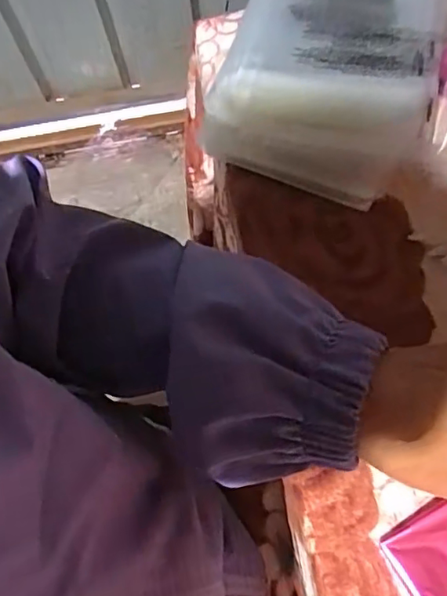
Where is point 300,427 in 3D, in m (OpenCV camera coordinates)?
(0.034, 0.057, 0.238)

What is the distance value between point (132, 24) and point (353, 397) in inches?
53.30

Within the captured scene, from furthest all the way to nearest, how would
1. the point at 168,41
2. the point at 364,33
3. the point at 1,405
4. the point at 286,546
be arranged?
1. the point at 168,41
2. the point at 286,546
3. the point at 364,33
4. the point at 1,405

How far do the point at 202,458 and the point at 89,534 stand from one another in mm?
59

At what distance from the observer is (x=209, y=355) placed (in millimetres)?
244

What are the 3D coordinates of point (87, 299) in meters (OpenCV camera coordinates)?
(-0.070, 0.000, 0.277)

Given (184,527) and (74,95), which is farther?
(74,95)

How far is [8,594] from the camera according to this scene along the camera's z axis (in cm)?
17.8

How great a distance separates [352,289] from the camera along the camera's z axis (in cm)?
35.2

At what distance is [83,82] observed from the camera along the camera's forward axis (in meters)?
1.405

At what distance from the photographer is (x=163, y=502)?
0.301 m

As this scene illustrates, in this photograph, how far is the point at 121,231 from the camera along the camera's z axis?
11.71 inches

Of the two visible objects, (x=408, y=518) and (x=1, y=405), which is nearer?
(x=1, y=405)

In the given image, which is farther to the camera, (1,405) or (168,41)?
(168,41)

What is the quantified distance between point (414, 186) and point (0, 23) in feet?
3.576

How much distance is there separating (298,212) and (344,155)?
50 mm

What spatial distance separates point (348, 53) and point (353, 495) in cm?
29.9

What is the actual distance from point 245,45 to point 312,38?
50 millimetres

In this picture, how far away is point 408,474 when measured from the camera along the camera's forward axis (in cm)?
24.8

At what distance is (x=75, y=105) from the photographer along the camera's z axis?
144.0cm

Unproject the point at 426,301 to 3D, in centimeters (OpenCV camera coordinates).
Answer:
(13.0, 0.2, 34.4)

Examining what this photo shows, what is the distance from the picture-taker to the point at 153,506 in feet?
0.945

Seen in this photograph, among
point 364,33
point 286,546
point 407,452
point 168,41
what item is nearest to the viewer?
point 407,452
